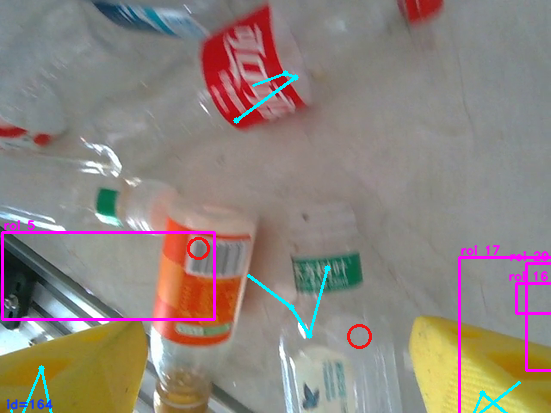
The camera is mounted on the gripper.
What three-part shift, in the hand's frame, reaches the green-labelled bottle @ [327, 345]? Move 2.7 centimeters right, 6.8 centimeters down and 5.7 centimeters forward.
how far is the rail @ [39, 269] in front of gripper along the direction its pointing Around 21.6 centimeters to go.
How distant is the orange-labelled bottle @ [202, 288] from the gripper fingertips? That's about 11.8 centimeters.
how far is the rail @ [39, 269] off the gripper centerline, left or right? It comes to 24.5 centimeters left.
